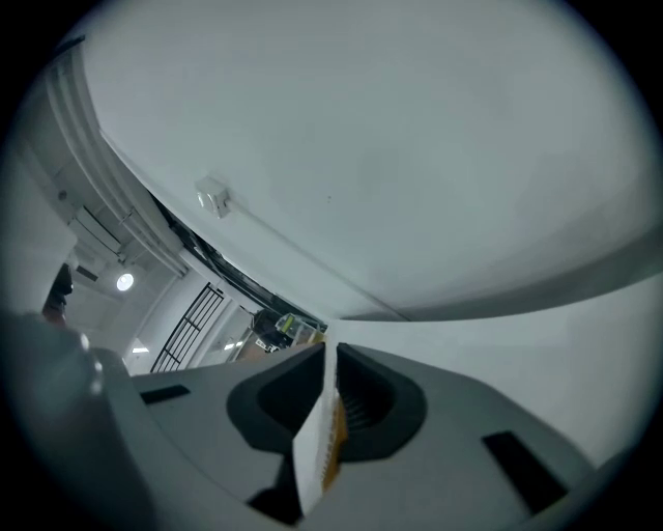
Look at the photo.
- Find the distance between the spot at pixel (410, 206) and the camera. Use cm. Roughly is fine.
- 18cm
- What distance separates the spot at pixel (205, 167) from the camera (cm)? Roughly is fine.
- 27cm
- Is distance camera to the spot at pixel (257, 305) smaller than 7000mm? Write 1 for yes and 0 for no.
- 1
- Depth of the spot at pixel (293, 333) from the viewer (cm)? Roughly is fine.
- 50cm
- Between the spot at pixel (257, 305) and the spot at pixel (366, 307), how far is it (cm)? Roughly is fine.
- 413cm
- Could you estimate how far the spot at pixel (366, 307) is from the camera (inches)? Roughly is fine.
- 17in
